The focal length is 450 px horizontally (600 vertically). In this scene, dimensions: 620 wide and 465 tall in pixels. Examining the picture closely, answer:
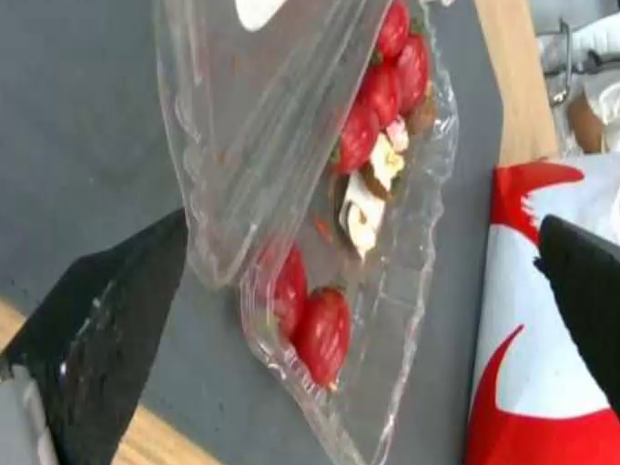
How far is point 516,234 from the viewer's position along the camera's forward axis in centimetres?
38.1

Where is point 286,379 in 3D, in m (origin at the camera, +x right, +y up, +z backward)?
(-0.009, -0.044, -0.176)

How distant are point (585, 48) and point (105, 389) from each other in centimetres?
242.6

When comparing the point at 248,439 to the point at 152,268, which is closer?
the point at 152,268

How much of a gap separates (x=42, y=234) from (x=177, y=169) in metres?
0.047

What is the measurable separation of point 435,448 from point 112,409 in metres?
0.261

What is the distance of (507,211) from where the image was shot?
40.4 cm

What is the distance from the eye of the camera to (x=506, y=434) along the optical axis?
0.309m

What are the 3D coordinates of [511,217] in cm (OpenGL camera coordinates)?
(18.3, 1.0, -39.5)

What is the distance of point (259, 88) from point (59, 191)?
8.9 cm

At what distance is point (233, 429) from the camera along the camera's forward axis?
6.52 inches

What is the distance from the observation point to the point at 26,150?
4.72 inches

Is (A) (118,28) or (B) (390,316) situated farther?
(B) (390,316)

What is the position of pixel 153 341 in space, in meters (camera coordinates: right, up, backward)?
(-0.036, -0.019, -0.104)

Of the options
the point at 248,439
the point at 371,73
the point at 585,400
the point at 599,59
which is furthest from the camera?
the point at 599,59

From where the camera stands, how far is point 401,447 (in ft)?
0.857

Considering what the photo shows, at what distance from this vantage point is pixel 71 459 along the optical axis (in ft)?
0.243

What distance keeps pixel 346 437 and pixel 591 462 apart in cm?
17.5

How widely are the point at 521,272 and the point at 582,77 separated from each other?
6.383ft

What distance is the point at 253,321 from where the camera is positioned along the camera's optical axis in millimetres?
169

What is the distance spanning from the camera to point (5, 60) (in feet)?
0.386

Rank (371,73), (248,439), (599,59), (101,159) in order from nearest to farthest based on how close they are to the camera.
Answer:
(101,159) → (248,439) → (371,73) → (599,59)
